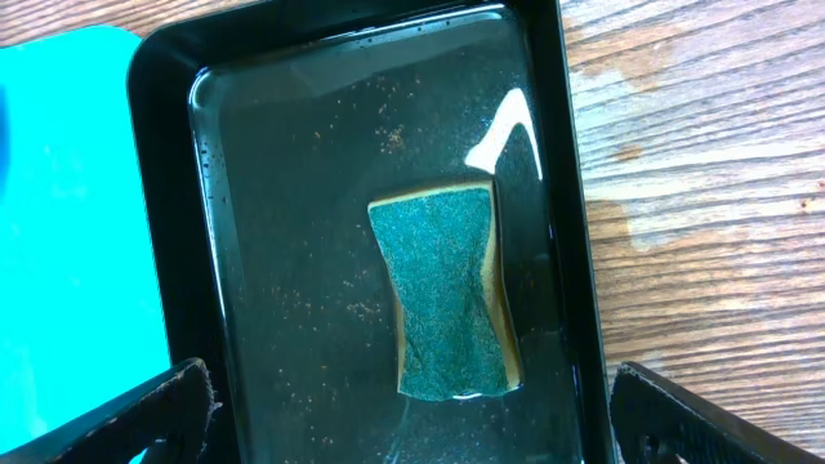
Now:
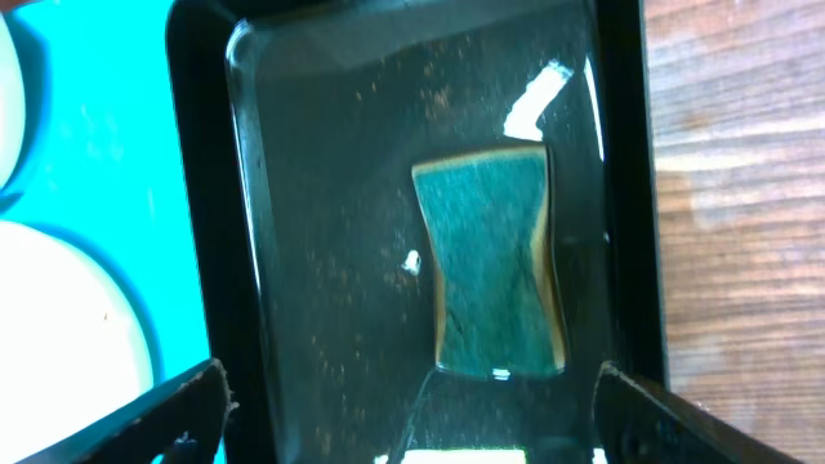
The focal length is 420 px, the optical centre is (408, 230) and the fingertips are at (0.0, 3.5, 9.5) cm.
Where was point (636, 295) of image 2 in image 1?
[579, 316]
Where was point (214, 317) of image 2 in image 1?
[178, 344]
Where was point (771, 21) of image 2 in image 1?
[685, 65]
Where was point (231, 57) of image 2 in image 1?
[193, 101]
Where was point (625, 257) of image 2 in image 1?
[568, 280]
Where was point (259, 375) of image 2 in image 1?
[227, 408]
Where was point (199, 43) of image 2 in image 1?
[162, 91]
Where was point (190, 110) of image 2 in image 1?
[152, 153]
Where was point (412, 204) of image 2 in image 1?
[370, 237]
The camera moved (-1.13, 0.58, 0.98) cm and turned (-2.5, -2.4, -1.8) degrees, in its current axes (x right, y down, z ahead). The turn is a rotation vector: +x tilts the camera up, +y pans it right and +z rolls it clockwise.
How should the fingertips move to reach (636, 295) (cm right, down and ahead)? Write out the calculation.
Same point in image 1: (579, 316)
Lens distortion: small
Without the rotation = (579, 316) rotated by (2.5, 2.4, 1.8) degrees = (596, 304)
Parallax in x = 596 - 636 = -40 px
Pixels from centre = 596 - 408 = 188 px
Depth = (focal length · move right - pixels from centre · move ahead) / parallax = (420 · (-1.13) - 188 · 0.98) / (-40) = (-474.6 - 184.24) / (-40) = -658.84 / (-40) = 16.5 cm
Right of the camera = (x - centre x) · depth / focal length = (636 - 408) · 16.5 / 420 = 9.0 cm
Down from the camera = (y - centre y) · depth / focal length = (295 - 230) · 16.5 / 420 = 2.6 cm
Offset = (right, down, depth) - fingertips = (9.0, 2.6, 16.5) - (0.0, 3.5, 9.5) = (9.0, -0.9, 7.0) cm
If I closed now, would that point be between the fingertips? no
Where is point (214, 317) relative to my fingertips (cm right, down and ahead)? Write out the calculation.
Same point in image 1: (178, 344)
Lens distortion: small
Without the rotation = (178, 344) rotated by (2.5, 2.4, 1.8) degrees = (200, 316)
Parallax in x = 200 - 214 = -14 px
Pixels from centre = 200 - 408 = -208 px
Depth = (focal length · move right - pixels from centre · move ahead) / parallax = (420 · (-1.13) - (-208) · 0.98) / (-14) = (-474.6 - (-203.84)) / (-14) = -270.76 / (-14) = 19.3 cm
Right of the camera = (x - centre x) · depth / focal length = (214 - 408) · 19.3 / 420 = -8.9 cm
Down from the camera = (y - centre y) · depth / focal length = (317 - 230) · 19.3 / 420 = 4.0 cm
Offset = (right, down, depth) - fingertips = (-8.9, 4.0, 19.3) - (0.0, 3.5, 9.5) = (-8.9, 0.5, 9.8) cm
If I closed now, would that point be between the fingertips? no
